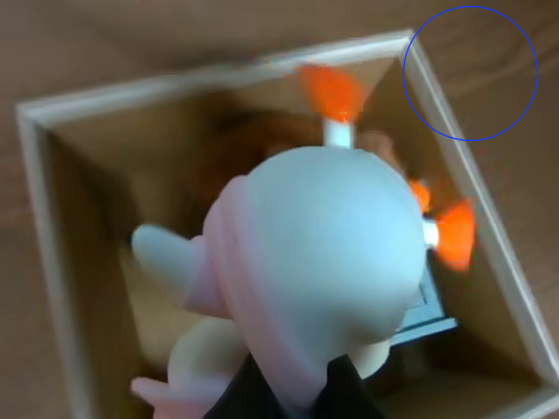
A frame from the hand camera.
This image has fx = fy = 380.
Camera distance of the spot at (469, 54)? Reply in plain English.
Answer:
Roughly 327 millimetres from the viewpoint.
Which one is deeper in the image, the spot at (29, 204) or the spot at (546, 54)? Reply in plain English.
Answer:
Farther: the spot at (546, 54)
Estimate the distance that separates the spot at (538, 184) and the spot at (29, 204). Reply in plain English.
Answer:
Somewhere around 377 millimetres.
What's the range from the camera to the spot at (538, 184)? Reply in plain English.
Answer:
Around 302 millimetres.
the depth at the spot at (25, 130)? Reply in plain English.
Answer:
I'd estimate 158 millimetres.
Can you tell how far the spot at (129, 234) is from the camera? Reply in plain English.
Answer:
The camera is 245 millimetres from the spot at (129, 234).
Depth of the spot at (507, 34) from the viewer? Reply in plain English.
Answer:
The camera is 340 millimetres from the spot at (507, 34).
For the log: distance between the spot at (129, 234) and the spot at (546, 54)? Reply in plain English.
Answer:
Best guess: 392 millimetres.
